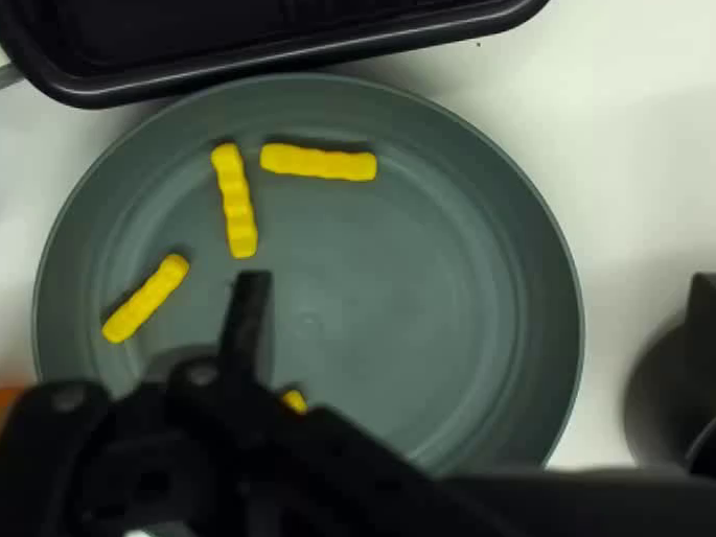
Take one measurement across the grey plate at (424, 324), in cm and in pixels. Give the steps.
Actual size ≈ 23.3 cm
Opposite edges: (69, 197), (580, 320)
Size in the image = √((580 − 69)² + (320 − 197)²) = 526 px
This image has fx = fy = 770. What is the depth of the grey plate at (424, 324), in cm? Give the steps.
Depth = focal length × actual size / size in the image = 770 × 23.3 / 526 = 34.1 cm
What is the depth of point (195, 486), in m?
0.116
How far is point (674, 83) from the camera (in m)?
0.352
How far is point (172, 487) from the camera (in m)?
0.115
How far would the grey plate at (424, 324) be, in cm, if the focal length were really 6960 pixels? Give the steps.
Depth = focal length × actual size / size in the image = 6960 × 23.3 / 526 = 308.3 cm
